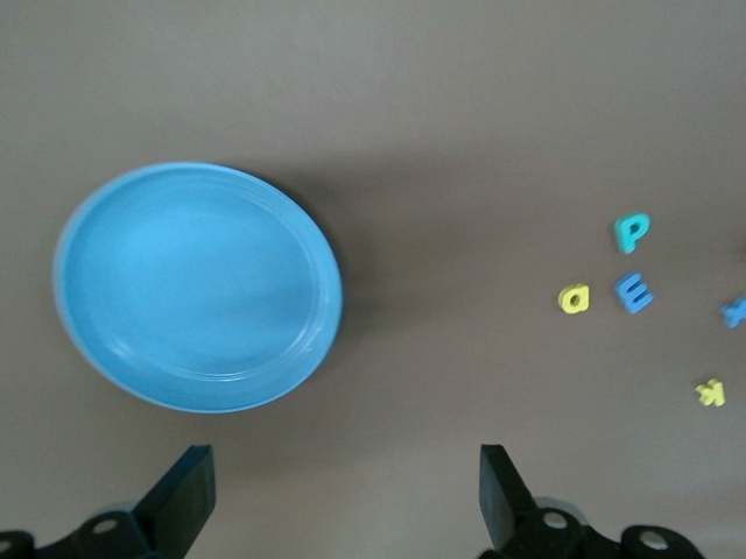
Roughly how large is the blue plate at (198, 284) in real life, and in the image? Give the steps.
Actual size ~ 19.8 cm
Edge pixels: (56, 252), (338, 322)
Size in the image = sqrt((338 - 56)**2 + (322 - 252)**2) = 291 px
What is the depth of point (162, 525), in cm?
11.6
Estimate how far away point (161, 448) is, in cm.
39.7
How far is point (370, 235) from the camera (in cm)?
35.5
